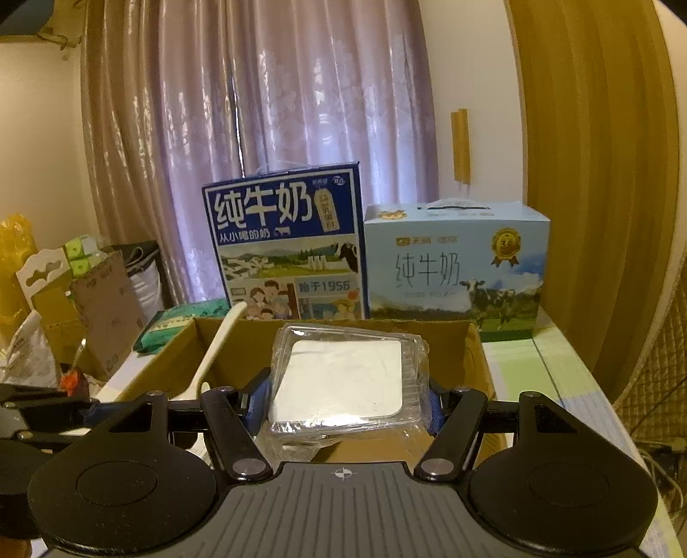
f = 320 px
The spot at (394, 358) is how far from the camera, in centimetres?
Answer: Roughly 12.7cm.
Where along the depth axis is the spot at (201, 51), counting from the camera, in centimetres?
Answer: Roughly 101.9cm.
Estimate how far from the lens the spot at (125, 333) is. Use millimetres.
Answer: Roughly 1123mm.
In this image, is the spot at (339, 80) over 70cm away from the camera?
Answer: Yep.
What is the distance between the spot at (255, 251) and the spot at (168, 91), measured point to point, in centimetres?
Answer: Roughly 132.8cm.
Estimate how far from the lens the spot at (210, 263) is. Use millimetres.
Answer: Roughly 1504mm.
